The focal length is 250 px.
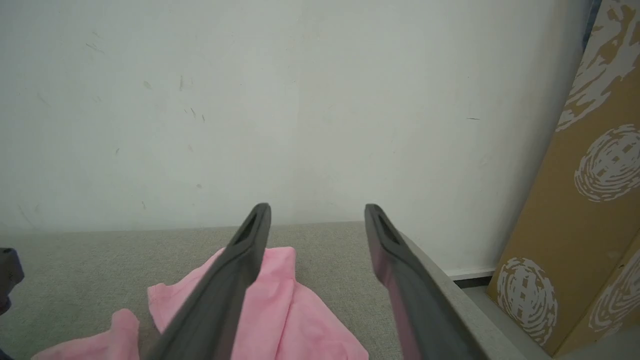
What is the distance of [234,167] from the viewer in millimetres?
550

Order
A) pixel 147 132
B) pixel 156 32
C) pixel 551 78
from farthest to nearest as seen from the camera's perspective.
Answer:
pixel 551 78 > pixel 147 132 > pixel 156 32

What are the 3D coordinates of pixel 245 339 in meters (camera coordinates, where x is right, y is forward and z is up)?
(-0.071, 0.236, -0.158)

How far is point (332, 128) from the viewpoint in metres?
0.554

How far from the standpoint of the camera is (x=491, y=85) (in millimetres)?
575

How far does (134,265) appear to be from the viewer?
13.38 inches

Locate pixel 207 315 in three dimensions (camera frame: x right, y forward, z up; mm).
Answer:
(-27, 60, -34)

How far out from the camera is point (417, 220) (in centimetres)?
70.2

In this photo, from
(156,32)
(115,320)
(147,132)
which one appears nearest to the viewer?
(115,320)

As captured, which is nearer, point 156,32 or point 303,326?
point 303,326

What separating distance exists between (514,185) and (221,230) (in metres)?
0.807

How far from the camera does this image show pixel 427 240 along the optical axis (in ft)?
2.418

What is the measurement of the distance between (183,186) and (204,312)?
557mm

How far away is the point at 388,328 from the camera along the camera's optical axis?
10.97 inches

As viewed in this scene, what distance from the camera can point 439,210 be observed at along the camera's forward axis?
699 millimetres

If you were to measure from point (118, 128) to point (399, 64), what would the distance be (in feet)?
1.941

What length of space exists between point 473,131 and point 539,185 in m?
0.234

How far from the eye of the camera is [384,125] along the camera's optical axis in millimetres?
572

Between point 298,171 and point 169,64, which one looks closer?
point 169,64

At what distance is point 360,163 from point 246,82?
12.31 inches

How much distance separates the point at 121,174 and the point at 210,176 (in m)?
0.182

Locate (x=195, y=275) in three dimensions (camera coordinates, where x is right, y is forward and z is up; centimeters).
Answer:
(-15.2, 30.1, -12.1)
